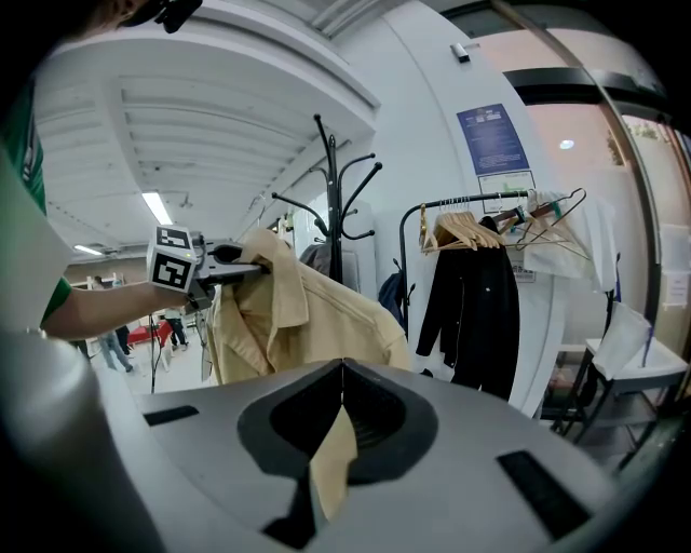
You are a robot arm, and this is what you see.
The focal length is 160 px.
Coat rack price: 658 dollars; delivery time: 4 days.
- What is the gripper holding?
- The near gripper's jaws are closed on a piece of tan fabric.
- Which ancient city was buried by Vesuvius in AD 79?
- Pompeii
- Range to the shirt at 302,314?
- 8.1 in
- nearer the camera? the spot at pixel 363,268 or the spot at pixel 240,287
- the spot at pixel 240,287
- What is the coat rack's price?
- 658 dollars
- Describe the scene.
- An indoor room with white walls has a black coat stand and a clothes rack with wooden hangers and dark clothing. A person's arm reaches in from the left beside a tan garment, with a second gripper carrying a cube of black-and-white markers. Glass panels and a small white-topped table are on the right.
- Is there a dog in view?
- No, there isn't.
